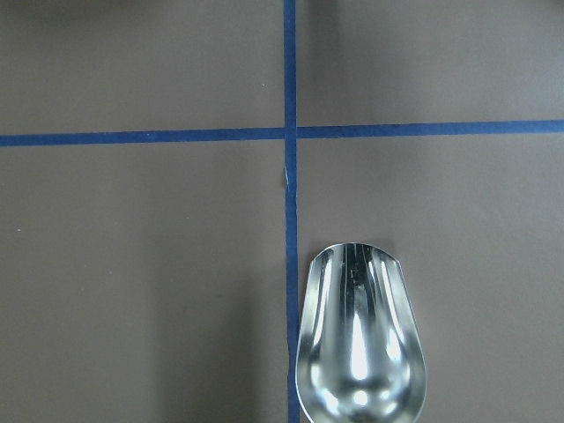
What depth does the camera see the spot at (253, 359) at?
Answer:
The depth is 348 mm.
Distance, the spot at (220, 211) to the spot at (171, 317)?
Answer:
The distance is about 101 mm.
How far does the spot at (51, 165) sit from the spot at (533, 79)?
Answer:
Best guess: 415 mm.
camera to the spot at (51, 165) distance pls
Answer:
It's roughly 358 mm from the lens.
